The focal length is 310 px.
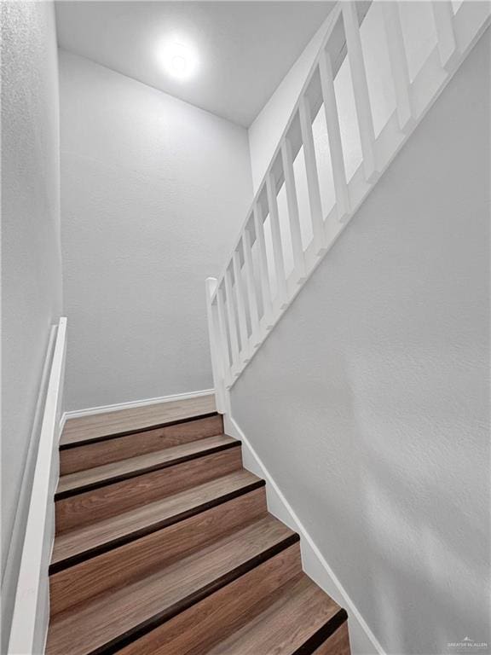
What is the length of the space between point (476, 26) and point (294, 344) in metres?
1.14

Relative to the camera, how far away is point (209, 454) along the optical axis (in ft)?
5.72

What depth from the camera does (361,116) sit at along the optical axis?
1.07m

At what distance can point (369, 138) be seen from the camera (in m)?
1.04

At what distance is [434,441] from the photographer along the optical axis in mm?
978

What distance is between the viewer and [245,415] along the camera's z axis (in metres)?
1.86

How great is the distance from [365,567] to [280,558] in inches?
14.7

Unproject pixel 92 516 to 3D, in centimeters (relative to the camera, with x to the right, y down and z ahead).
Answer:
(-69, 85, 138)

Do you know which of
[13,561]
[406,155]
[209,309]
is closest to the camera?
[13,561]

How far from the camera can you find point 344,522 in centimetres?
130

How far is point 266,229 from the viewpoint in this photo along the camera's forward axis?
3.19 metres

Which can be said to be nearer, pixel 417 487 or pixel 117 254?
pixel 417 487

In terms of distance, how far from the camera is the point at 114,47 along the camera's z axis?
2.72m

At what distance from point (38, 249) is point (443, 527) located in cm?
175

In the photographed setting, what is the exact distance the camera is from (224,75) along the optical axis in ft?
9.96

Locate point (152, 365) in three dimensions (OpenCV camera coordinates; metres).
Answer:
(-0.84, 0.34, 2.74)

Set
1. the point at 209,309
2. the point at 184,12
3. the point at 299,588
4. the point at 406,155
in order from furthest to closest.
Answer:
the point at 184,12
the point at 209,309
the point at 299,588
the point at 406,155

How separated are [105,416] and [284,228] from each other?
2.24 meters

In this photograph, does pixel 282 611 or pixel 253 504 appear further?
pixel 253 504

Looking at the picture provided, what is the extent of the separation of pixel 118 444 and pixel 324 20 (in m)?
3.69

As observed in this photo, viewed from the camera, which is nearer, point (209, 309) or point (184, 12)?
point (209, 309)

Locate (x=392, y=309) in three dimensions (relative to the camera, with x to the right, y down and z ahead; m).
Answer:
(0.51, -0.06, 1.05)

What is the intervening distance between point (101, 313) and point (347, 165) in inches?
89.5
